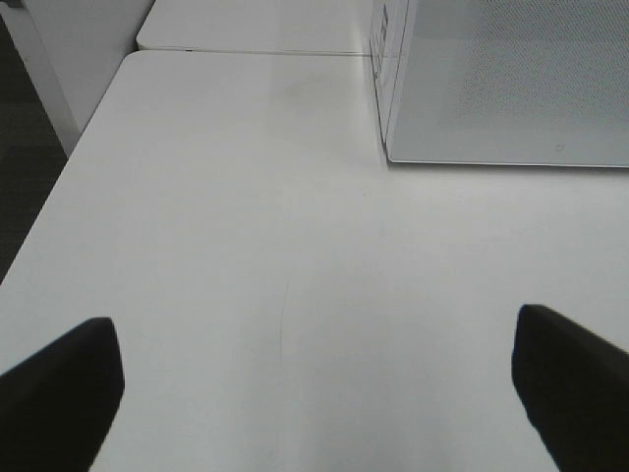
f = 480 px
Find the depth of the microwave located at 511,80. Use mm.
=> I'd say 453 mm.
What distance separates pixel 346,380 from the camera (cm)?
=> Estimated at 37.1 cm.
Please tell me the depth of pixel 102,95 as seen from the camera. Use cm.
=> Somewhere near 62.2 cm.
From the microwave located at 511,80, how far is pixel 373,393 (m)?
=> Looks like 0.307 m.
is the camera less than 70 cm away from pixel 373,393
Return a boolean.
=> true
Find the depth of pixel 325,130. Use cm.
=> Its depth is about 58.3 cm.
